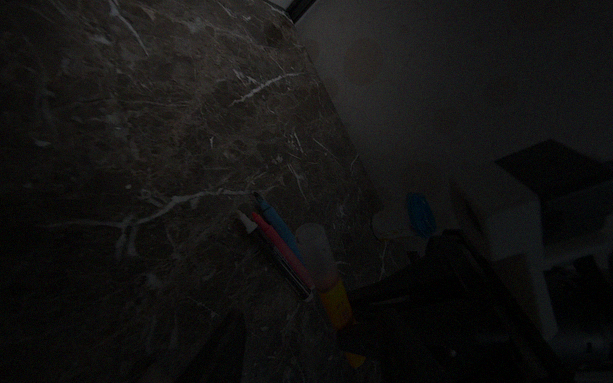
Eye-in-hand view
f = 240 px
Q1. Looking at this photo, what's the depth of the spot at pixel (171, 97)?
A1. 261 millimeters

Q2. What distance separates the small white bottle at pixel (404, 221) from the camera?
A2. 470 millimeters

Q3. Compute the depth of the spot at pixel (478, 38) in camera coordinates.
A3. 490 millimeters

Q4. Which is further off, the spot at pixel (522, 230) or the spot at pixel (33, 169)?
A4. the spot at pixel (33, 169)

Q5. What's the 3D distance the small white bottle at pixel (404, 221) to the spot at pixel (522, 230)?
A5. 395 millimeters

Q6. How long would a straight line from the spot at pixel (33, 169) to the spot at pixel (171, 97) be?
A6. 134 millimeters

